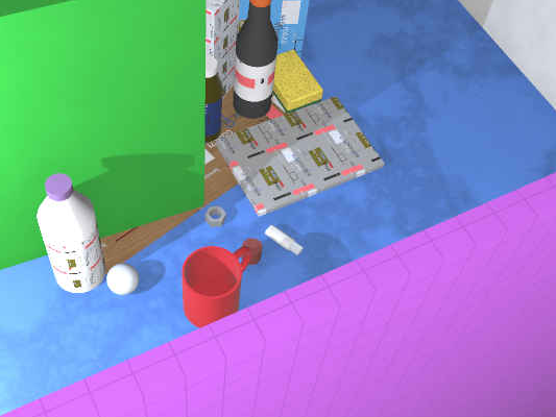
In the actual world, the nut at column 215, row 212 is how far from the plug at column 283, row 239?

4.2 inches.

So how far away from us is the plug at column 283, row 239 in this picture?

44.2 inches.

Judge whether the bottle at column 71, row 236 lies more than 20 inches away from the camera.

Yep.

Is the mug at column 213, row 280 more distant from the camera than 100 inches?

Nope.

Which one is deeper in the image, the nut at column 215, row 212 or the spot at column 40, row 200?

The nut at column 215, row 212.

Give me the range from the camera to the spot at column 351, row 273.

16.8 inches.

